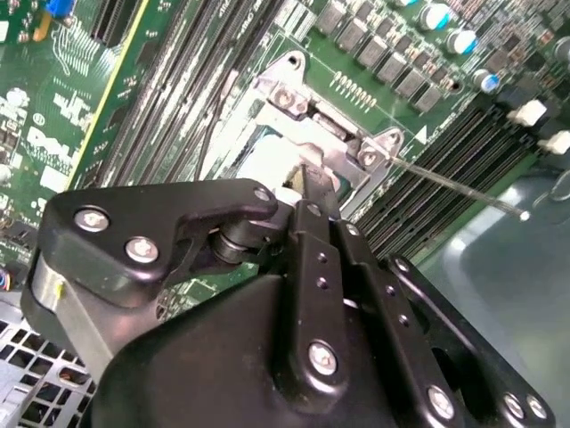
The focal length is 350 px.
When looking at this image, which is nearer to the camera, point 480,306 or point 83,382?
point 480,306

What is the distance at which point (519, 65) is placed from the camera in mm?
144

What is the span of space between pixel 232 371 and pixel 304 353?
0.044 ft

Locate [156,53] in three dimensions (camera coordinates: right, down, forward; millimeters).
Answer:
(-52, -63, 141)

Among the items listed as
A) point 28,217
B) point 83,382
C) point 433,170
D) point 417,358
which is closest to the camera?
point 417,358

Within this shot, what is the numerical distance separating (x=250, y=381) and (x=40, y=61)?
6.36 inches

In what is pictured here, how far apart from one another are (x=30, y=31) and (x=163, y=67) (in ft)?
0.156

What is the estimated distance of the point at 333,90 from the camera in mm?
152

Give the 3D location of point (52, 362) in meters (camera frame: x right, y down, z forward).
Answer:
(-0.162, 0.106, 0.243)

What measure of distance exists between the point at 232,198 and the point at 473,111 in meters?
0.114

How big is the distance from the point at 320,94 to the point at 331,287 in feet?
0.314

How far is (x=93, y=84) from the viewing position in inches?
6.06

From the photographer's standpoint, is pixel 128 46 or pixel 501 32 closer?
pixel 128 46

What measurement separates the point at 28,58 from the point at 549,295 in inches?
9.18

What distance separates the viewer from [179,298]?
219 mm

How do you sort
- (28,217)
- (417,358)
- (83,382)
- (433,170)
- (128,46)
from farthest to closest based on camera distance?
1. (83,382)
2. (28,217)
3. (433,170)
4. (128,46)
5. (417,358)

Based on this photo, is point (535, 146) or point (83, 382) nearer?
point (535, 146)

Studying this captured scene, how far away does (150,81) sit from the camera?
148mm

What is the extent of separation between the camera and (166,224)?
8.3 cm

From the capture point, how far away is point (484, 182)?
16.9 centimetres

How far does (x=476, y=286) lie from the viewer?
163 mm

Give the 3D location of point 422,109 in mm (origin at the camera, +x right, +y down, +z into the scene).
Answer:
(58, -43, 148)

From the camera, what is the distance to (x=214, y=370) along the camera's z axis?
0.061 metres
